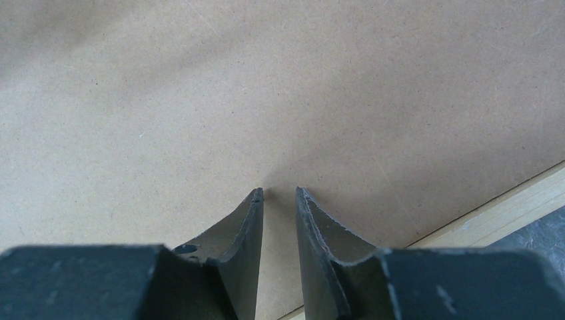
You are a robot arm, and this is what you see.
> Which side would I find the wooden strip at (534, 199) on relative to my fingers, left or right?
Looks like right.
